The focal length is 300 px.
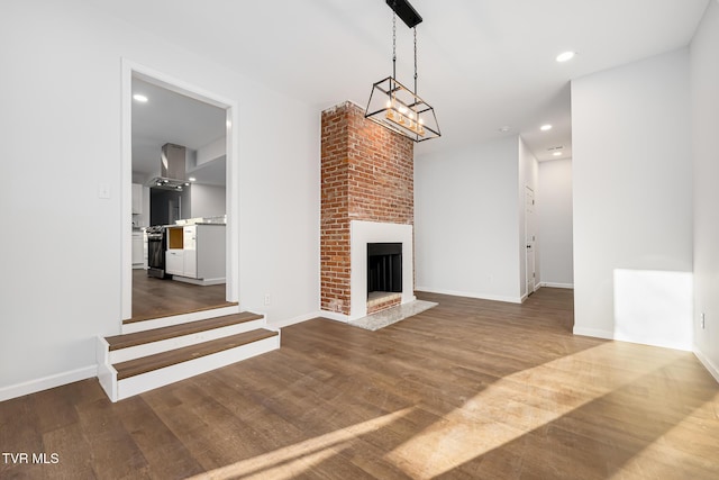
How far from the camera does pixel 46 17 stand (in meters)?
2.10

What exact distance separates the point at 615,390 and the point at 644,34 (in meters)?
2.88

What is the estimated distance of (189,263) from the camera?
16.2ft

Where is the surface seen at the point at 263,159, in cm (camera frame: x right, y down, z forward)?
(-108, -91, 339)

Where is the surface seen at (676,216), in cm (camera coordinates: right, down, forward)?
(289, -21, 275)

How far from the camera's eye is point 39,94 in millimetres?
2068

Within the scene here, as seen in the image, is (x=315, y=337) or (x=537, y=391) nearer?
(x=537, y=391)

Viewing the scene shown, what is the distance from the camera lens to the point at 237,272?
10.3 feet

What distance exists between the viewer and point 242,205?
125 inches

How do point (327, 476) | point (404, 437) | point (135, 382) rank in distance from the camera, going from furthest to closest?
point (135, 382) → point (404, 437) → point (327, 476)

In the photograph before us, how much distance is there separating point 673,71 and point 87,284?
5.29 meters

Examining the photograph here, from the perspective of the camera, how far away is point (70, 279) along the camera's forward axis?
2170 millimetres

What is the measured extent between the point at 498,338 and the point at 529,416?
4.78ft

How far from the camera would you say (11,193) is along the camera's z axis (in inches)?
77.4

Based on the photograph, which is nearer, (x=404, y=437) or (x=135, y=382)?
(x=404, y=437)

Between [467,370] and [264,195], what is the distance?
2664mm

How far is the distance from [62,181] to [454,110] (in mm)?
4134

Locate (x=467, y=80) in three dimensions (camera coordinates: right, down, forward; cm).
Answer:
(119, -175, 331)

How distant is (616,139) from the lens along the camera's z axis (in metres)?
3.02

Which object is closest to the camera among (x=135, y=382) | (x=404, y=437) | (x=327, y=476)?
(x=327, y=476)

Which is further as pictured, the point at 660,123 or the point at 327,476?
the point at 660,123

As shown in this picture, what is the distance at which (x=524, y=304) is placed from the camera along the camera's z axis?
4.84 metres

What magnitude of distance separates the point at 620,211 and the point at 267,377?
3.61m
